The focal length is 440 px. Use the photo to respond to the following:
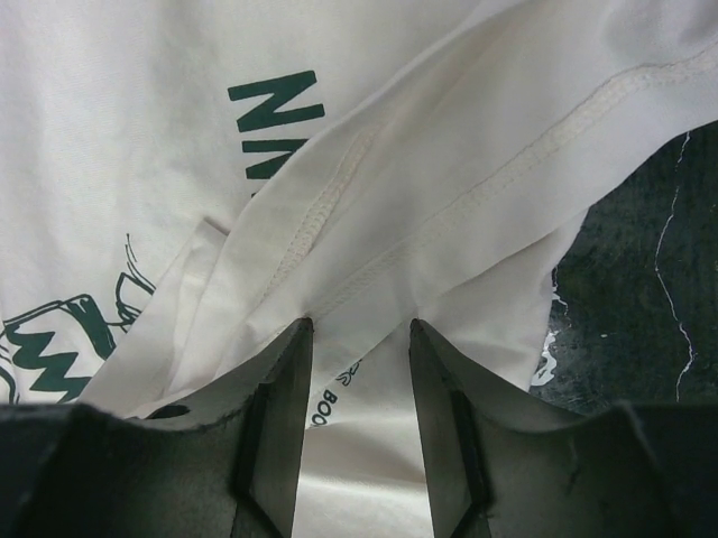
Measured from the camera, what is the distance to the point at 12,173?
0.550ft

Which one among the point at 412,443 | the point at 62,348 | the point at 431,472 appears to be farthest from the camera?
the point at 62,348

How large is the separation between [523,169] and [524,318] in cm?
4.9

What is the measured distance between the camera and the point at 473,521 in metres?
0.07

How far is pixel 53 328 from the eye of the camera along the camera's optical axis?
191 millimetres

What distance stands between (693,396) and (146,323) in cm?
20.6

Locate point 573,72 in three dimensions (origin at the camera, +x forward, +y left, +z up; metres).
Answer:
(0.120, -0.058, 0.056)

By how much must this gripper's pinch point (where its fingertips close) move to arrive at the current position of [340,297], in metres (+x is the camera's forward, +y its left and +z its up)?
(0.003, 0.006, 0.011)

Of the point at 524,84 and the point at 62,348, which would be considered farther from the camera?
the point at 62,348

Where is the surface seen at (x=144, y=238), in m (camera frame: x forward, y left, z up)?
(0.166, 0.083, 0.014)

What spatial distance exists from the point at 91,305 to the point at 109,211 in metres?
0.04

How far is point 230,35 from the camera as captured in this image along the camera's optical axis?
0.451 feet

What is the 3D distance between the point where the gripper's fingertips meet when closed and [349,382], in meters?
0.02

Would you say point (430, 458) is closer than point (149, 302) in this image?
Yes

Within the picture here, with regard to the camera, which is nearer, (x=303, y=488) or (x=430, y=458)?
(x=430, y=458)

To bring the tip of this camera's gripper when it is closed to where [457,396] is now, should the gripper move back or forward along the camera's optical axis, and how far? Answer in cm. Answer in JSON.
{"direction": "back", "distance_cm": 6.5}

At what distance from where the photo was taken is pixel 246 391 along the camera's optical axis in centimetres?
8.6

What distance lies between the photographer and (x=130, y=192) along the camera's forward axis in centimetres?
16.2

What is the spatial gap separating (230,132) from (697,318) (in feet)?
0.54

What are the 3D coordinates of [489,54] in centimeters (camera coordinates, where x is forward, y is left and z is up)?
(12.6, -3.6, 6.3)

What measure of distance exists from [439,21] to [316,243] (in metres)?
0.08

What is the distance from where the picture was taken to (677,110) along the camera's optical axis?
12.1cm

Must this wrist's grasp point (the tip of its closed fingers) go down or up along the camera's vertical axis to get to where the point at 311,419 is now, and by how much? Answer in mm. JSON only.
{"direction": "down", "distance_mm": 36}

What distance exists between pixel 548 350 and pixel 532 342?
0.01 m

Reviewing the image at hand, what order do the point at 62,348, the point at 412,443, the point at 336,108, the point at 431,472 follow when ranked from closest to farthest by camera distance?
the point at 431,472, the point at 336,108, the point at 412,443, the point at 62,348

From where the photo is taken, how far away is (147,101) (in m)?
0.15

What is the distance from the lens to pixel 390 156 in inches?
5.54
